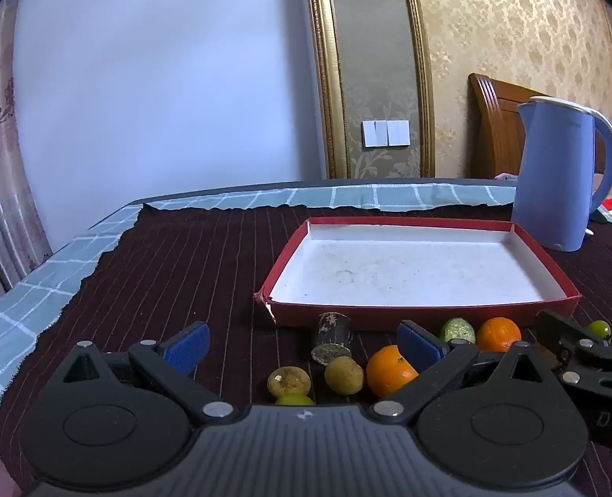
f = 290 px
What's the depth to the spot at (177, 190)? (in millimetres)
978 mm from the camera.
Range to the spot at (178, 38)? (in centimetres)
Somewhere near 74.5 cm.
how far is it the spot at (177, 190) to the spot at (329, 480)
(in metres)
Roughly 1.081 m.
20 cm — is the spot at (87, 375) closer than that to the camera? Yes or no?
Yes.
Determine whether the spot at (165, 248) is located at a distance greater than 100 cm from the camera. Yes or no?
No.
